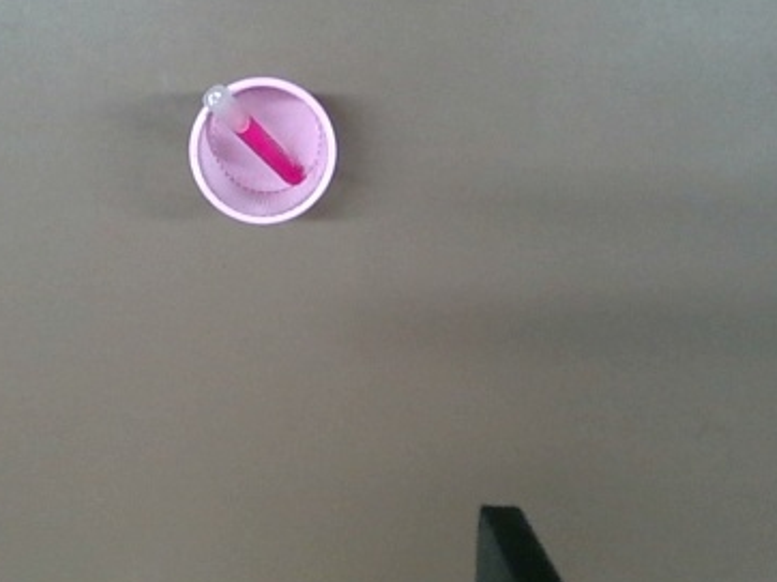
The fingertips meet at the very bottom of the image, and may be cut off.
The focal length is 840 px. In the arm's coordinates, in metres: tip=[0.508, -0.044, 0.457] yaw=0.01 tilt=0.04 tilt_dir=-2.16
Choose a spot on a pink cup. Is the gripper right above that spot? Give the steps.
Pink cup: at (271, 106)
Spot straight below the gripper: (287, 249)
Error right in the image ≈ -0.009 m
Error up in the image ≈ 0.105 m
Image right, in the arm's axes = (cos(yaw), sin(yaw)) = (cos(0.01), sin(0.01)) = (1.000, 0.010)
Image up, in the arm's axes = (-sin(yaw), cos(yaw)) = (-0.010, 1.000)
Move = error right × image right + error up × image up = -0.009 × (1.000, 0.010) + 0.105 × (-0.010, 1.000) = (-0.010, 0.105) m
Target = tip + move = (0.508, -0.044) + (-0.010, 0.105) = (0.498, 0.061) m
Distance to move = √((-0.010)² + 0.105²) = 0.105 m
Lined up (within 0.02 m)? 0.105 ≥ 0.02, so no
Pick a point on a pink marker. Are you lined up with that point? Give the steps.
Pink marker: at (220, 99)
Spot straight below the gripper: (287, 249)
Error right in the image ≈ -0.036 m
Error up in the image ≈ 0.106 m
Image right, in the arm's axes = (cos(yaw), sin(yaw)) = (cos(0.01), sin(0.01)) = (1.000, 0.010)
Image up, in the arm's axes = (-sin(yaw), cos(yaw)) = (-0.010, 1.000)
Move = error right × image right + error up × image up = -0.036 × (1.000, 0.010) + 0.106 × (-0.010, 1.000) = (-0.037, 0.106) m
Target = tip + move = (0.508, -0.044) + (-0.037, 0.106) = (0.471, 0.062) m
Distance to move = √((-0.037)² + 0.106²) = 0.112 m
Lined up (within 0.02 m)? 0.112 ≥ 0.02, so no
